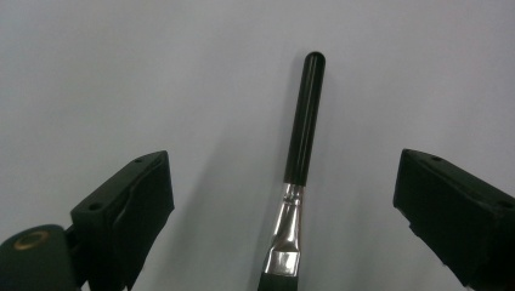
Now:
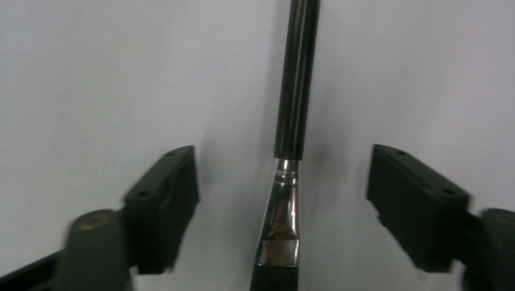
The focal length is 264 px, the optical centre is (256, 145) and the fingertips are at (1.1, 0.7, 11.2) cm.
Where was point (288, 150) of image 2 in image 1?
[295, 177]
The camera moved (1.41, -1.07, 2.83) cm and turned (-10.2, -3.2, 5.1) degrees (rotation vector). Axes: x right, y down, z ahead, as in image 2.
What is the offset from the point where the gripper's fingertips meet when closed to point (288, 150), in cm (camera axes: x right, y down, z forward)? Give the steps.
Match in image 1: (295, 177)
Lens distortion: small
With the camera's turn undone = (295, 177) rotated by (10.2, 3.2, -5.1) degrees = (311, 126)
Shift in y = 126 − 150 = -24 px
Pixels from centre = 126 − 145 = -19 px
Depth = (focal length × move down − pixels from centre × move ahead) / shift = (264 × (-1.07) − (-19) × 2.83) / (-24) = (-282.48 − (-53.77)) / (-24) = -228.71 / (-24) = 9.5 cm
Right of the camera = (x − centre x) × depth / focal length = (288 − 256) × 9.5 / 264 = 1.2 cm
Down from the camera = (y − centre y) × depth / focal length = (150 − 145) × 9.5 / 264 = 0.2 cm
Offset = (right, down, depth) − fingertips = (1.2, 0.2, 9.5) − (1.1, 0.7, 11.2) = (0.1, -0.5, -1.7) cm
Between the fingers? maybe
